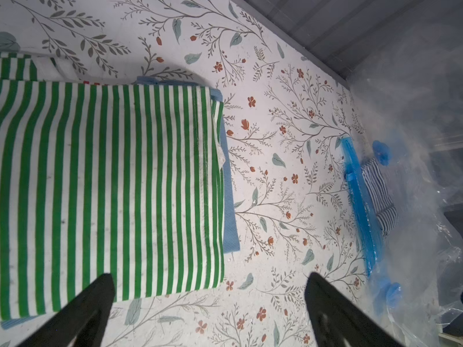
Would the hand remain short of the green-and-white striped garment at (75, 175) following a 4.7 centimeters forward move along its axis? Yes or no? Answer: Yes
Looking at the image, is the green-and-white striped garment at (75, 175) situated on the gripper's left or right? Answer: left
